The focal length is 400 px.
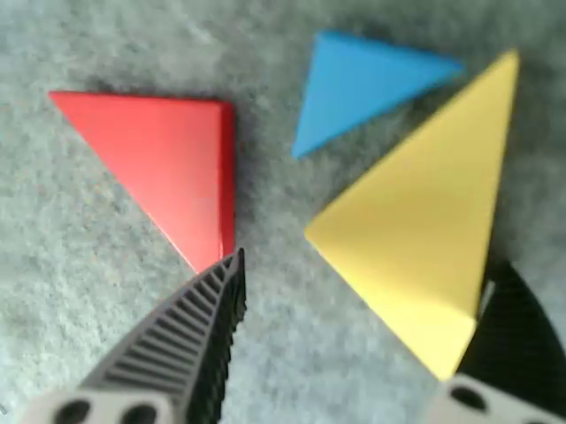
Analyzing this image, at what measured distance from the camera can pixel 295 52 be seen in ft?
0.350

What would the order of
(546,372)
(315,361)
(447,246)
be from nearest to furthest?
(546,372) < (447,246) < (315,361)

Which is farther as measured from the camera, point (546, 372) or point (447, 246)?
point (447, 246)

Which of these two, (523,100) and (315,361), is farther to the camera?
(315,361)

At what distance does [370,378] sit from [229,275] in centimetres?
6.3

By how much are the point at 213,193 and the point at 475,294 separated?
7.6cm

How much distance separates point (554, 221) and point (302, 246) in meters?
0.065

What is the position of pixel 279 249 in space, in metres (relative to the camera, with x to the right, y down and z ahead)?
(0.002, 0.013, 0.128)

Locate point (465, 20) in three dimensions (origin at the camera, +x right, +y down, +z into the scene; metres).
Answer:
(0.043, -0.042, 0.091)

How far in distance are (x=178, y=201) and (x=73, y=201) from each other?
5.6 centimetres

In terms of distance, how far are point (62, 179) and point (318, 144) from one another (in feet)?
0.341

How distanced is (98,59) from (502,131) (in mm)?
118

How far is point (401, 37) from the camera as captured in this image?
0.097m

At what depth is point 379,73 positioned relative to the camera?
0.305 feet

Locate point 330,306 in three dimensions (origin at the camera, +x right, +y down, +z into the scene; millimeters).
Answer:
(18, 31, 127)

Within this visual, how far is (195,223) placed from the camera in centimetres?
12.5

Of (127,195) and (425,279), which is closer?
(425,279)

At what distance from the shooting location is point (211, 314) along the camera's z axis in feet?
0.309

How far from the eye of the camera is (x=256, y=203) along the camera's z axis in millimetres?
125

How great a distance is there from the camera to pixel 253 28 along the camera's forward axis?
10.8cm

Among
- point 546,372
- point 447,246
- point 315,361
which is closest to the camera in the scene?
point 546,372

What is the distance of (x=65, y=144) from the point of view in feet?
0.482

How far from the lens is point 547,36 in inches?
3.42
